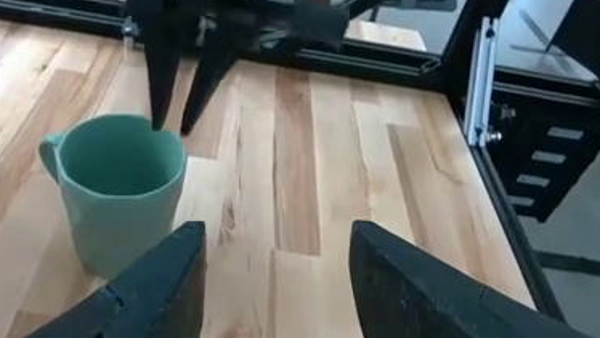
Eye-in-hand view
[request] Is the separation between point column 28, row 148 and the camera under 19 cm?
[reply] No
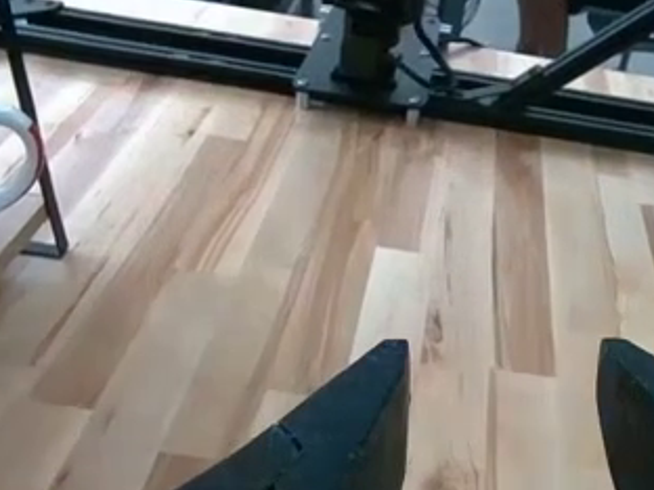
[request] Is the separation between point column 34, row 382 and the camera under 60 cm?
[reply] Yes
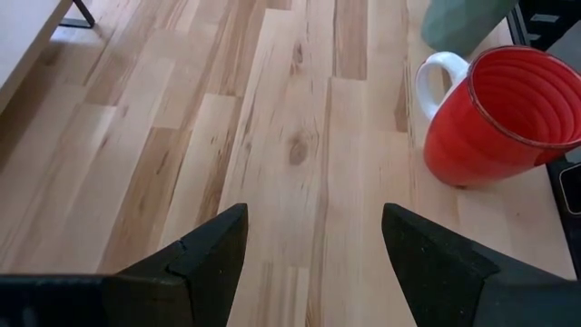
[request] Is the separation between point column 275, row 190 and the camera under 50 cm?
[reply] Yes
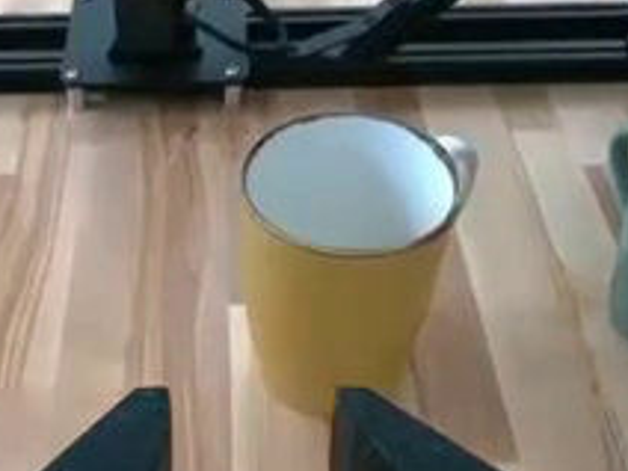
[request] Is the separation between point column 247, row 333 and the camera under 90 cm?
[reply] Yes
